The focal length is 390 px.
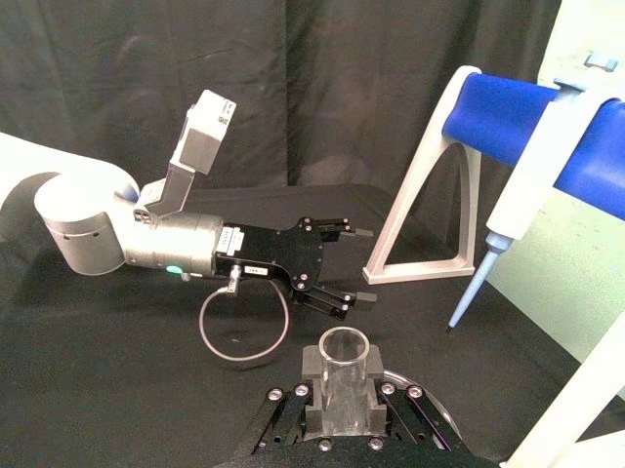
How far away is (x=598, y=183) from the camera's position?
26.6cm

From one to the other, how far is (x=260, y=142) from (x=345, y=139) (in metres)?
0.177

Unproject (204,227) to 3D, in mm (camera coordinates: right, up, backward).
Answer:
(-96, 6, -344)

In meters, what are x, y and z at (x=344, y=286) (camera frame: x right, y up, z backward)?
(0.043, -0.069, -0.513)

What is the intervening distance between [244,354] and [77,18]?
581 millimetres

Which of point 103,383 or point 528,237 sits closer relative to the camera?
point 103,383

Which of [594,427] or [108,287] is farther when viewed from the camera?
[108,287]

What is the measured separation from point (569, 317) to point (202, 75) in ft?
2.719

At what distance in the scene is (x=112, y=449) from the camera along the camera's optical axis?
0.299 metres

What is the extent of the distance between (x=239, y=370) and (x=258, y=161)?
18.98 inches

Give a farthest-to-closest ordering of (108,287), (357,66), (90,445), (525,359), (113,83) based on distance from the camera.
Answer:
(357,66)
(113,83)
(108,287)
(525,359)
(90,445)

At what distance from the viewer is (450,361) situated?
418mm

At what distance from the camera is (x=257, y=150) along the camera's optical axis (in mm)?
752

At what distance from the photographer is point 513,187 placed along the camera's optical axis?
0.296 meters

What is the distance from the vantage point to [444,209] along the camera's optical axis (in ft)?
2.936

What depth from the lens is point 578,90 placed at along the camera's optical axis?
0.259m

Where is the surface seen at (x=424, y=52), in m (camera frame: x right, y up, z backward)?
(0.212, 0.346, -0.722)

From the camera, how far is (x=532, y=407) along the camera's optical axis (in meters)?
0.371

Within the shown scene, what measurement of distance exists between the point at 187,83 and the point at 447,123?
0.458 m

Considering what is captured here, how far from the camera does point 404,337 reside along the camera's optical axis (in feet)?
1.462

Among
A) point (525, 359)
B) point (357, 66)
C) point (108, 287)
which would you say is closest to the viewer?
point (525, 359)

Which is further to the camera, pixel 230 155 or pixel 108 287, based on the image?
pixel 230 155

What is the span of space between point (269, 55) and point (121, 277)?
0.442m
